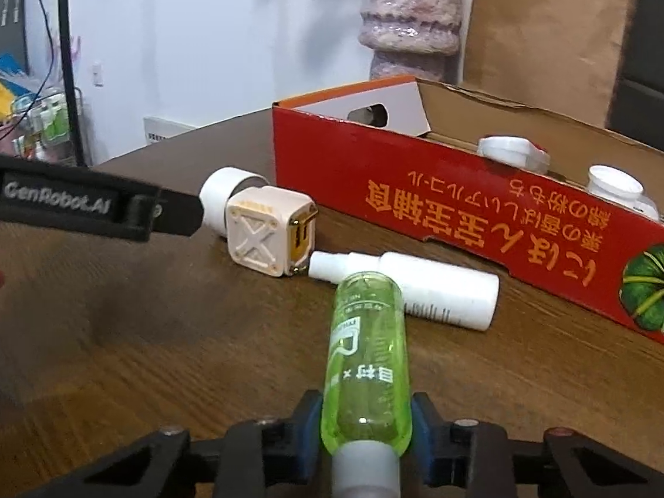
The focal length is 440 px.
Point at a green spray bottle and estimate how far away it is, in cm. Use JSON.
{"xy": [366, 399], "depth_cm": 13.0}
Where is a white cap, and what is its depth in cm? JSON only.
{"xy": [366, 478], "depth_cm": 10.8}
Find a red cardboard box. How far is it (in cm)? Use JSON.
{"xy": [412, 176], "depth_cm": 26.2}
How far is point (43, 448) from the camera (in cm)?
14.3
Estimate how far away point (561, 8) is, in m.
0.39
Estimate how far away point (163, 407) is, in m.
0.17
